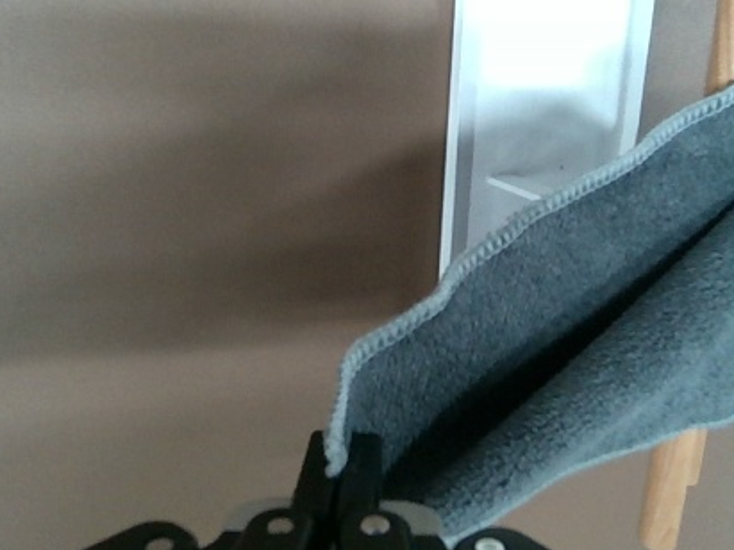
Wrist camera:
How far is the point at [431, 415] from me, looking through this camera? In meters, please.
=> 0.175
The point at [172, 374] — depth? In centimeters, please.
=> 31.2
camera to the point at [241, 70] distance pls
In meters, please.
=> 0.280
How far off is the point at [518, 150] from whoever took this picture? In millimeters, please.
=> 334
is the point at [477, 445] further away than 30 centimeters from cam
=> Nope
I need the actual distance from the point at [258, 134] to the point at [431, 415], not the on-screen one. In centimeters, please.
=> 16.2
